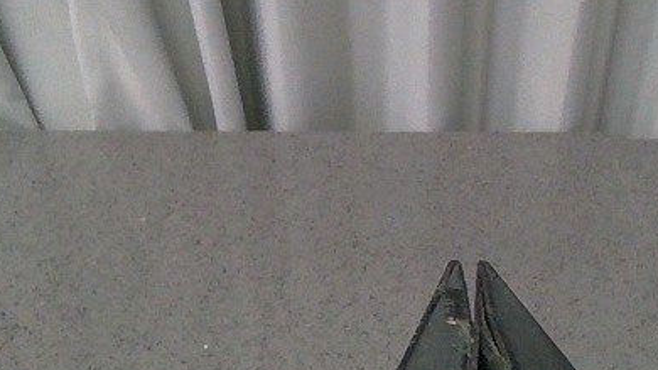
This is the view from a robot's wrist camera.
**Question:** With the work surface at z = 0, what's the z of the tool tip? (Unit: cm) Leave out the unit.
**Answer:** 27.8

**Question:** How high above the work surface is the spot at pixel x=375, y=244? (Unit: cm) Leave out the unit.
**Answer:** 0.0

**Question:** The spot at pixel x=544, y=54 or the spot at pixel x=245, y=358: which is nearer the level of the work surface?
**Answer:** spot at pixel x=245, y=358

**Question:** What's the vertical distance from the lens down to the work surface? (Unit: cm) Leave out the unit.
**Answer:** 34.8

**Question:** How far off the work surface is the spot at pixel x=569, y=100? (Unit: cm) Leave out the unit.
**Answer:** 2.6

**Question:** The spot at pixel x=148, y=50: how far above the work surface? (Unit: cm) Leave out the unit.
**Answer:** 8.6

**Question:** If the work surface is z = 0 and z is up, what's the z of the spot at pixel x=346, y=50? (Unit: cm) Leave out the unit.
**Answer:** 6.4

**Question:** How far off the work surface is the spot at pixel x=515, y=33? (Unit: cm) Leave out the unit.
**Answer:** 8.8

